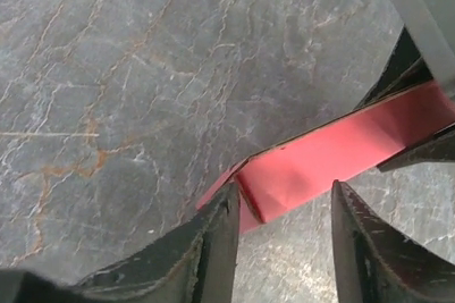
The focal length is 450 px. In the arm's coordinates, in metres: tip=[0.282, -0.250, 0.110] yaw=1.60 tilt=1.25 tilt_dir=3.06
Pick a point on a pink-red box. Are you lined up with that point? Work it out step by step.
Pink-red box: pixel (317, 165)
Going straight down, the gripper lands at: (283, 195)
Error right in the picture ~ 0.021 m
Error up in the picture ~ 0.018 m
Picture right, in the arm's axes = (cos(yaw), sin(yaw)) = (cos(1.60), sin(1.60)) = (-0.029, 1.000)
Picture up, in the arm's axes = (-sin(yaw), cos(yaw)) = (-1.000, -0.029)
Move = error right * picture right + error up * picture up = 0.021 * (-0.029, 1.000) + 0.018 * (-1.000, -0.029) = (-0.019, 0.020) m
New position = tip + move = (0.282, -0.250) + (-0.019, 0.020) = (0.263, -0.230) m
Length of the move = sqrt((-0.019)**2 + 0.020**2) = 0.028 m
Lined up (within 0.02 m)? 0.028 >= 0.02, so no
